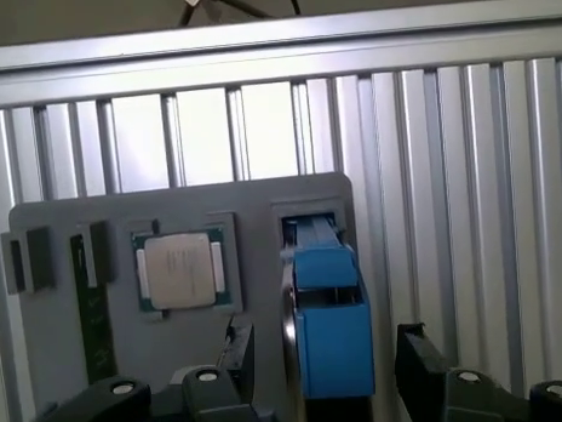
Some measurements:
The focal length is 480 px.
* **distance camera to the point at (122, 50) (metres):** 0.281
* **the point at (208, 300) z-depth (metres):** 0.274
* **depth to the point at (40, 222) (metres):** 0.284
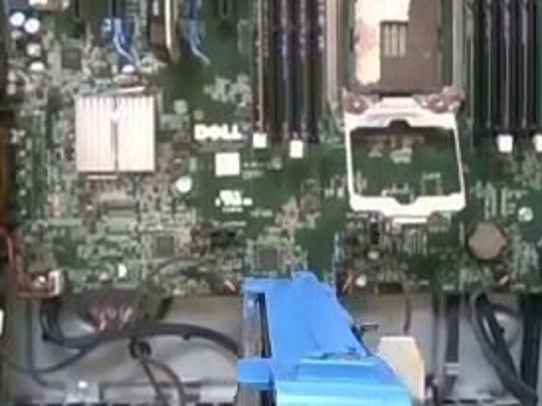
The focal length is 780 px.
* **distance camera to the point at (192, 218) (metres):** 0.441
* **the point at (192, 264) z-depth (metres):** 0.441
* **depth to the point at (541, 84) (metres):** 0.446
